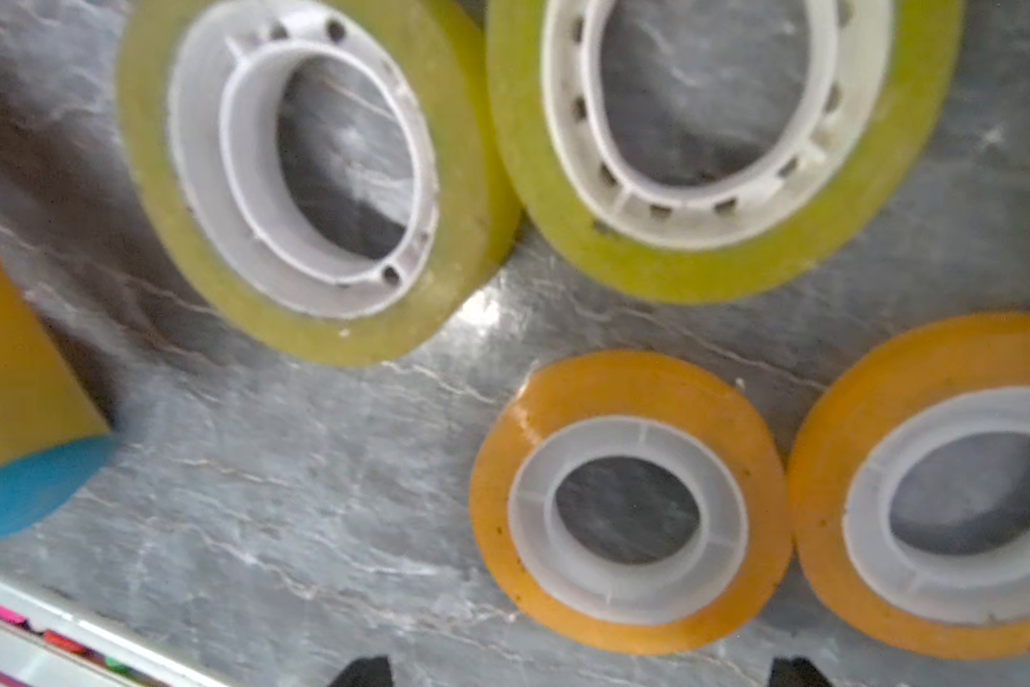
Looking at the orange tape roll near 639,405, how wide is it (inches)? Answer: 2.1
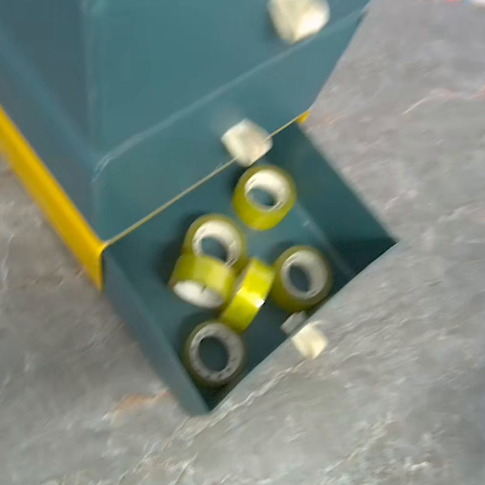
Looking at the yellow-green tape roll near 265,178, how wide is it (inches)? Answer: 1.9
